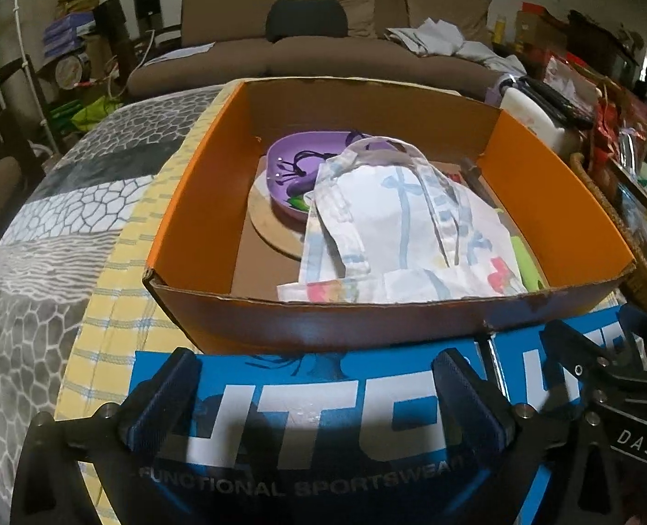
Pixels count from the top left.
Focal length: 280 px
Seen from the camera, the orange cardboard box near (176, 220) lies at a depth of 11.3 centimeters.
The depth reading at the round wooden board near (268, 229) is 23.4 centimeters.
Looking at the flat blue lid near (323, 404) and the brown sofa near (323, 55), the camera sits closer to the flat blue lid.
